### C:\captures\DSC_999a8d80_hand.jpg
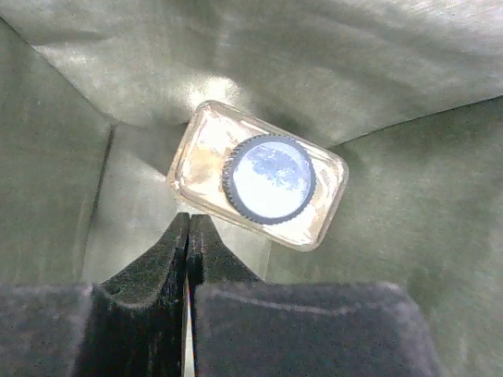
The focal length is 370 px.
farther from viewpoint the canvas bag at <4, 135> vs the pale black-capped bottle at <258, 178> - the canvas bag
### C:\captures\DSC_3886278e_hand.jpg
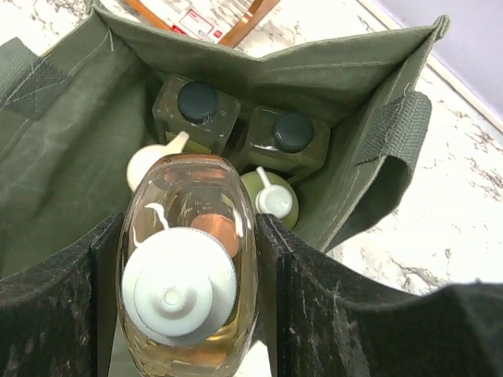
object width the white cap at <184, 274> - 3 centimeters
